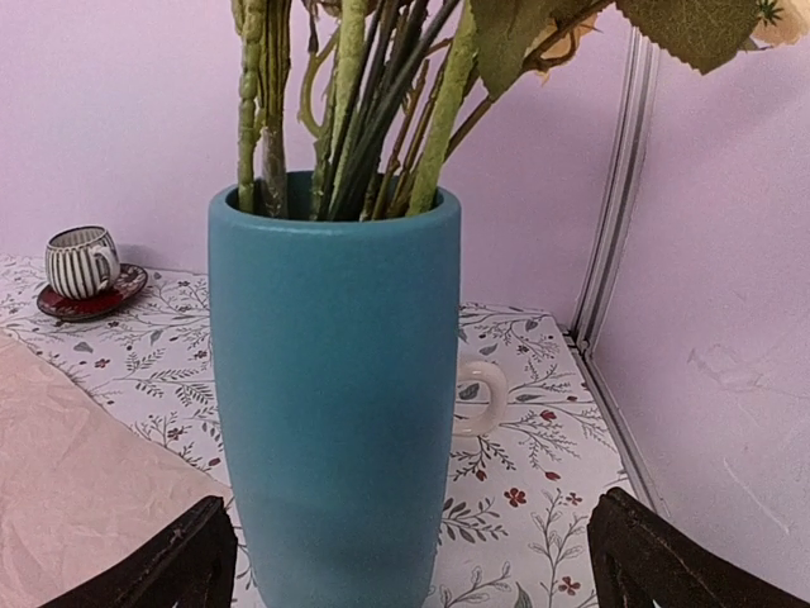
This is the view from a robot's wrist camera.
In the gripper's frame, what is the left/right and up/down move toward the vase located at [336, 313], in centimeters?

left by 1.7, up by 4.4

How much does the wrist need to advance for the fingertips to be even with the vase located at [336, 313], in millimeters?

23

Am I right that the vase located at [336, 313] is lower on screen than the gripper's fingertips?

no

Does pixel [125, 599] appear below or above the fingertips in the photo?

below

